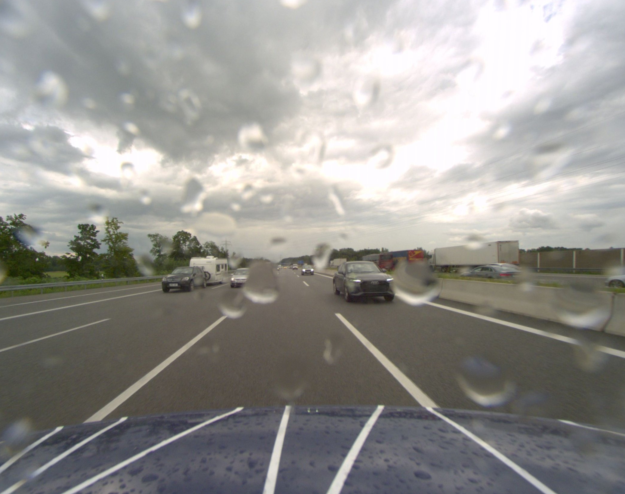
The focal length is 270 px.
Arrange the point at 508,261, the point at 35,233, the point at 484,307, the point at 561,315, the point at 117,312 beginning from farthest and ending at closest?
the point at 508,261
the point at 35,233
the point at 117,312
the point at 484,307
the point at 561,315

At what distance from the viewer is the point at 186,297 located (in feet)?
48.8

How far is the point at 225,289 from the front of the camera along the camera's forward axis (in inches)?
790

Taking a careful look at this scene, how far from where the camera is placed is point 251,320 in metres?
8.18

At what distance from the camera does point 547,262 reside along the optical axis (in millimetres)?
42624

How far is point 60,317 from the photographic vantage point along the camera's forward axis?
915 centimetres

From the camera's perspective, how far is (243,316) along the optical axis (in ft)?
28.8

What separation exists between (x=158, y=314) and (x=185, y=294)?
742 cm

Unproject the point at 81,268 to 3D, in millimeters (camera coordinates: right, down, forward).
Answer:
(-32051, 2918, 35009)

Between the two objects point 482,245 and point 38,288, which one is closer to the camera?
point 38,288

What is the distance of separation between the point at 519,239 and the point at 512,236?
86cm

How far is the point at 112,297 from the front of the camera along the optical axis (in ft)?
50.2

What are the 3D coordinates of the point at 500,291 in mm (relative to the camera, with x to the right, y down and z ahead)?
(5655, 1385, 8827)

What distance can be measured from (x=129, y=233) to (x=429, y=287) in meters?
44.0

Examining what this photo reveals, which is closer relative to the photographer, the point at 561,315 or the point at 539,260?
the point at 561,315

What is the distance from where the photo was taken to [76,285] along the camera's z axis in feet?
73.5

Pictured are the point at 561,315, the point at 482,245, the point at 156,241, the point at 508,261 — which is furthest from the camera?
the point at 156,241

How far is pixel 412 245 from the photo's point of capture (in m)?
46.3

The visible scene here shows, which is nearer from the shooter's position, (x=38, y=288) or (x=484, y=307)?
(x=484, y=307)

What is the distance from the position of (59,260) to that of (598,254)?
6670 cm

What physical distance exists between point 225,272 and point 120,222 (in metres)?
24.4

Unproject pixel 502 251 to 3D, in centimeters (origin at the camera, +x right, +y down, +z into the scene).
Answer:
(2179, 65, 3404)

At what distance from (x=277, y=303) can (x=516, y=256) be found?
109ft
